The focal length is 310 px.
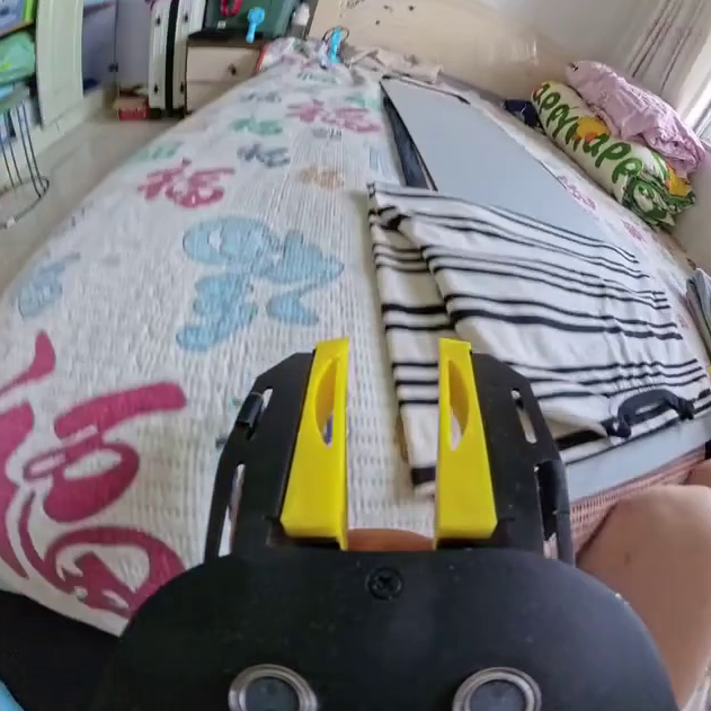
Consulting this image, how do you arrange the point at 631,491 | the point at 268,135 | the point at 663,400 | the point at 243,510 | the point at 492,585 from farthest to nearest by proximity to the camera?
the point at 268,135
the point at 663,400
the point at 631,491
the point at 243,510
the point at 492,585

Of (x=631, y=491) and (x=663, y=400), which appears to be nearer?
(x=631, y=491)

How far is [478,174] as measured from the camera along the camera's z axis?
54.1 cm

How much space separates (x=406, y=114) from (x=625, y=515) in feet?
3.198

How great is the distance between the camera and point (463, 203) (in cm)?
42.9

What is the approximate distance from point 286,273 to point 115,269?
0.170 metres

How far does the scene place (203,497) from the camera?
0.179 meters

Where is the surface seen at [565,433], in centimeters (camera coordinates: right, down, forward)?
(18.8, 7.4, 24.2)

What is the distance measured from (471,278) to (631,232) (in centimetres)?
97.9

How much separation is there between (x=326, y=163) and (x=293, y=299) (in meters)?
0.297

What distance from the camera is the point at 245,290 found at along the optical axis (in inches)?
10.94

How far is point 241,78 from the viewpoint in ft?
4.030

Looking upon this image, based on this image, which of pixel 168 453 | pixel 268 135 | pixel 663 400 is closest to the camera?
pixel 168 453

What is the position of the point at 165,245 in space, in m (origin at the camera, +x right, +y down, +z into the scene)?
(-0.197, -0.108, 0.280)

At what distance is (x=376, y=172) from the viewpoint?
1.504ft

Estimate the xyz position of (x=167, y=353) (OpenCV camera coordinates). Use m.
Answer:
(-0.144, 0.000, 0.219)

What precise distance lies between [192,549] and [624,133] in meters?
1.878

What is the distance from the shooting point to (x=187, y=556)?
158 millimetres

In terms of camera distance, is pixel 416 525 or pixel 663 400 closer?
pixel 416 525

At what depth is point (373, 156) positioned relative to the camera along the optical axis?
0.500m

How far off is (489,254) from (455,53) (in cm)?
220.3

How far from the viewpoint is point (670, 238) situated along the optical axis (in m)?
1.065

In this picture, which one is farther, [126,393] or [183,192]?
[183,192]
